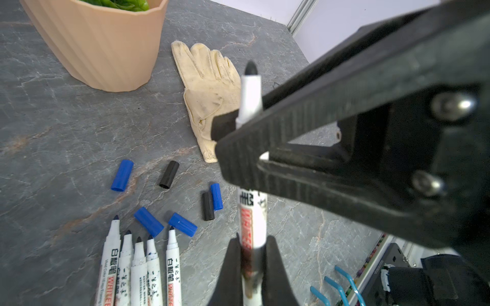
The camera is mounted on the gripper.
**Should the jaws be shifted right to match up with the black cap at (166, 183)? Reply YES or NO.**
NO

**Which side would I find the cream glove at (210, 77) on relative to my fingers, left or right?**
Left for the cream glove at (210, 77).

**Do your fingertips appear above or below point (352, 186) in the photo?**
The fingertips appear below point (352, 186) in the photo.

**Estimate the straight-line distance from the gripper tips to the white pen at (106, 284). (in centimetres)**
16.0 centimetres.

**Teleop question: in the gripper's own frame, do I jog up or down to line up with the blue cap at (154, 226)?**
In the gripper frame, pointing straight at the blue cap at (154, 226) requires the gripper to move down.

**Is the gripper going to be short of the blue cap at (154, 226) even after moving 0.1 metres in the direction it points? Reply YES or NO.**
NO

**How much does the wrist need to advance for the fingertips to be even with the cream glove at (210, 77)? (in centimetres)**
Close to 30.4 centimetres.

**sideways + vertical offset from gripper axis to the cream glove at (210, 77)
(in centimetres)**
The gripper should go 7.1 centimetres left and 5.6 centimetres up.

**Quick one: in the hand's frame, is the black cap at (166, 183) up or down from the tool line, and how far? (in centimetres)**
The up/down offset of the black cap at (166, 183) from the tool axis, in gripper coordinates, is 4.5 centimetres down.

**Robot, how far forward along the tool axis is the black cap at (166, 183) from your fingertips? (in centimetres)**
Approx. 11.9 centimetres.

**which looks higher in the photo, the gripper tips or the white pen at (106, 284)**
In the photo, the gripper tips appear higher than the white pen at (106, 284).

